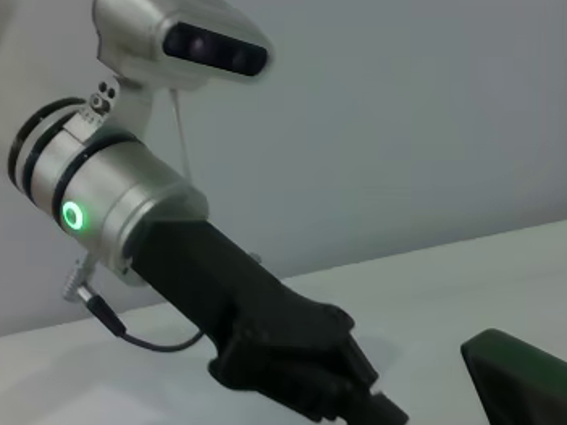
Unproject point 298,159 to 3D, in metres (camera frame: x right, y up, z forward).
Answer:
(0.012, 0.044, 0.811)

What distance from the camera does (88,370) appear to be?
26.13 inches

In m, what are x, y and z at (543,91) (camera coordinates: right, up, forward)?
(0.230, 0.107, 0.862)

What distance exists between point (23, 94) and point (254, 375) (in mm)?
178

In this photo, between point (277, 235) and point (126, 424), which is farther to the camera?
point (277, 235)

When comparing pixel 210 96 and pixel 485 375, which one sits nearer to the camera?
pixel 485 375

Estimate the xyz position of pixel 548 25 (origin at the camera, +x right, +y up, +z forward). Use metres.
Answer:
(0.229, 0.162, 0.847)

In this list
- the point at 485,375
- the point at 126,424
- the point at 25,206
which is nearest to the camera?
the point at 485,375

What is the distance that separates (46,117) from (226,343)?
144 mm

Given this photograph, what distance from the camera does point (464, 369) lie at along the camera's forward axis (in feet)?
1.955

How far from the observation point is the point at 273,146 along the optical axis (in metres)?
0.802

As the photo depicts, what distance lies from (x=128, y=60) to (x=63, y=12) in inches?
11.45

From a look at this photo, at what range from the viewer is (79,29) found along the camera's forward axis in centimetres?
73.7

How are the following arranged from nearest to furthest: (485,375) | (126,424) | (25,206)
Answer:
(485,375)
(126,424)
(25,206)

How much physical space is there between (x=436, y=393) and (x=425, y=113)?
0.329 m

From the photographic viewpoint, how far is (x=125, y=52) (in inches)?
18.18

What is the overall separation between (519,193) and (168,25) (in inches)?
20.13

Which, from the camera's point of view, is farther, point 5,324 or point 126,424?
point 5,324

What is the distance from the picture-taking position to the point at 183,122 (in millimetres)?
776

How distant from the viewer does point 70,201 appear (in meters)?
0.446

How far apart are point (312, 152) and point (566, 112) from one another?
24.0 centimetres

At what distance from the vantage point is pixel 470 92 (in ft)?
2.762

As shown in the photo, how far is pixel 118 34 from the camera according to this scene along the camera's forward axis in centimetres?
45.7
